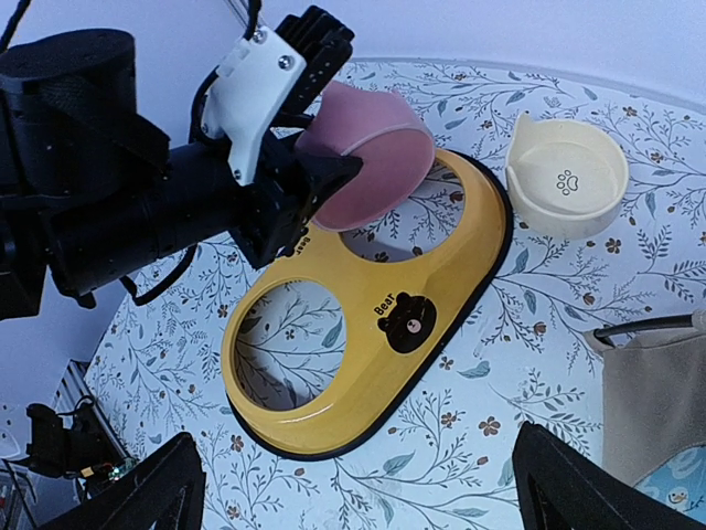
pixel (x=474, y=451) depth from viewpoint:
10.7 inches.
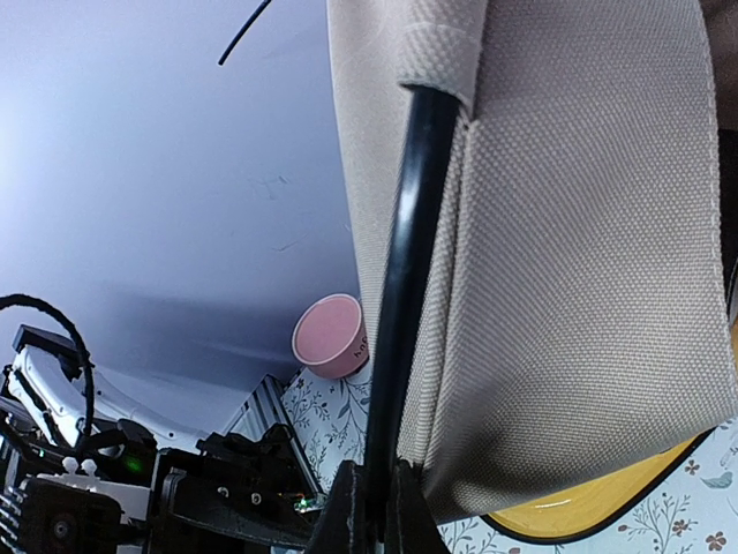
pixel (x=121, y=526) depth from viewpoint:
5.1 inches.
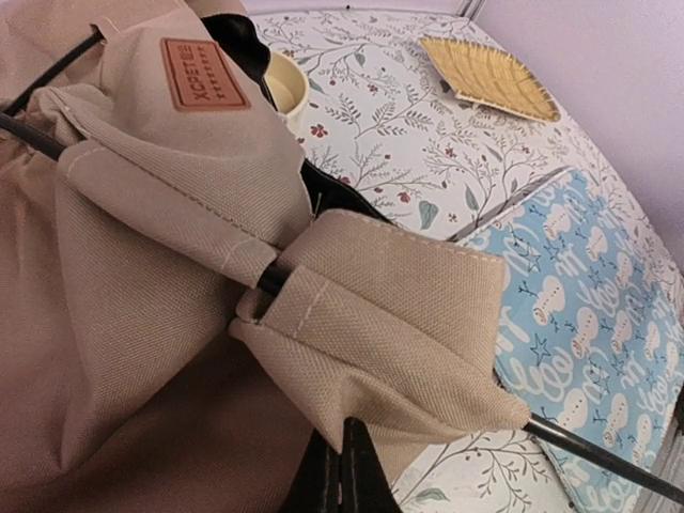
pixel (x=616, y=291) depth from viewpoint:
13.1 inches.
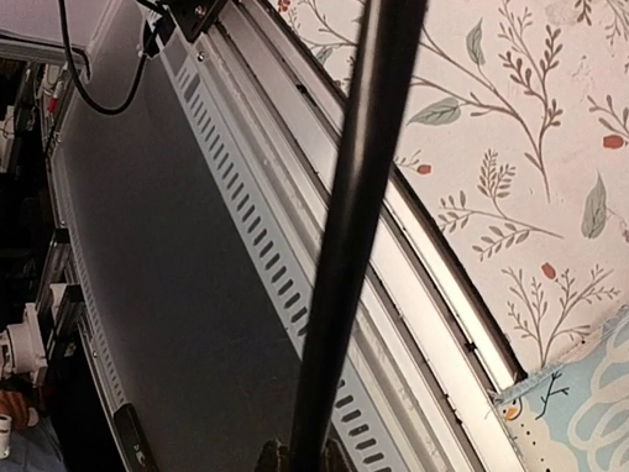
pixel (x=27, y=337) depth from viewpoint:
28.7 inches.
